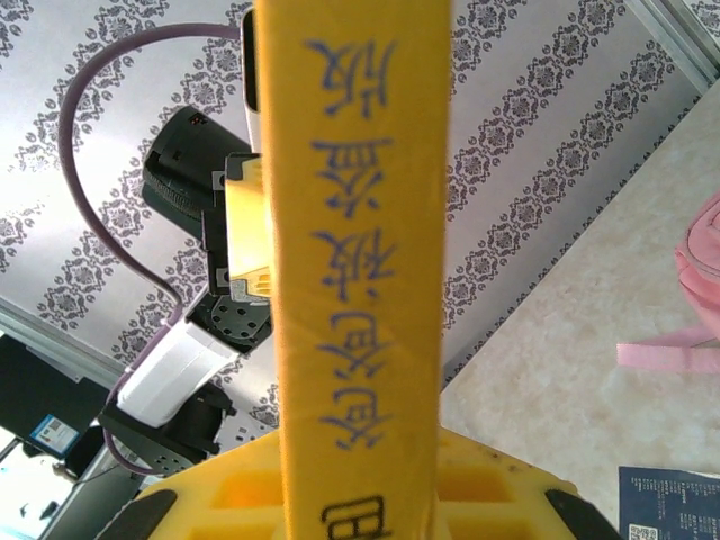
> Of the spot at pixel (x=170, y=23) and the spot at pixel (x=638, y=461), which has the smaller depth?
the spot at pixel (x=638, y=461)
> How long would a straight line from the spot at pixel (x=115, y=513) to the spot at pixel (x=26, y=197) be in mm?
~677 mm
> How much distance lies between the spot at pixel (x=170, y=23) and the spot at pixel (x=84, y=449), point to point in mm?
~774 mm
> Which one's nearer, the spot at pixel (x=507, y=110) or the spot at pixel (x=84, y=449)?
the spot at pixel (x=507, y=110)
